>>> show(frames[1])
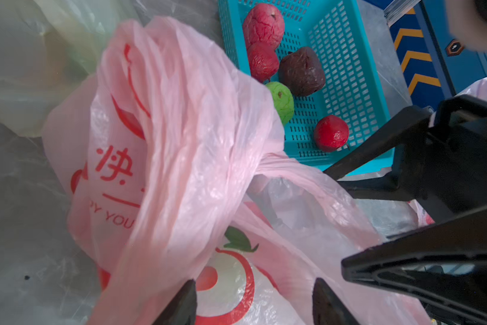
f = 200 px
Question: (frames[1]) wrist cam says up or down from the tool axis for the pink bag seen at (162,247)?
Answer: Up

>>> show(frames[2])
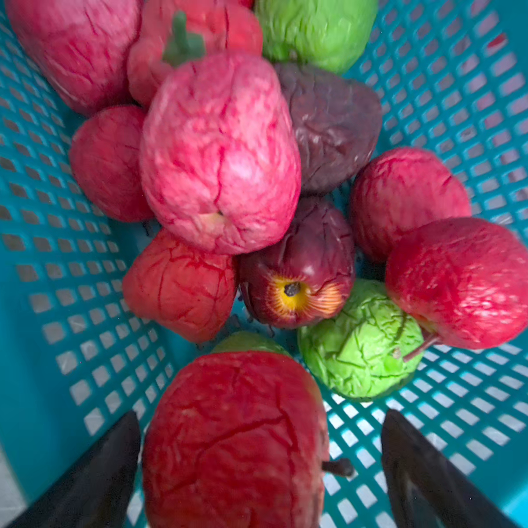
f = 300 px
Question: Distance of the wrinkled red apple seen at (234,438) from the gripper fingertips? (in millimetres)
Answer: Around 14 mm

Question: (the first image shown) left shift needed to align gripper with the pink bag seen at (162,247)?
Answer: Yes

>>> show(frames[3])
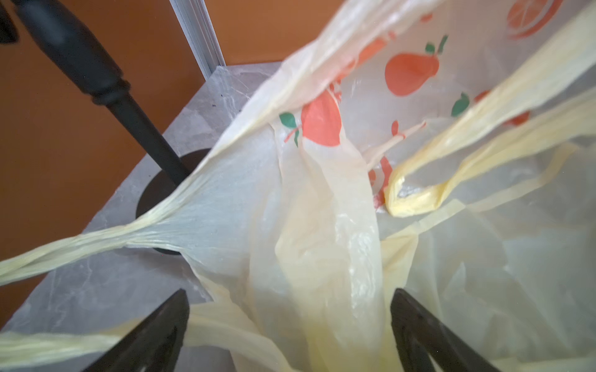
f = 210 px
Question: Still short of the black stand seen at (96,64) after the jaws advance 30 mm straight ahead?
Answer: Yes

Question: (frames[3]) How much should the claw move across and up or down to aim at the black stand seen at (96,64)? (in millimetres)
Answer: Left by 108 mm, then up by 91 mm

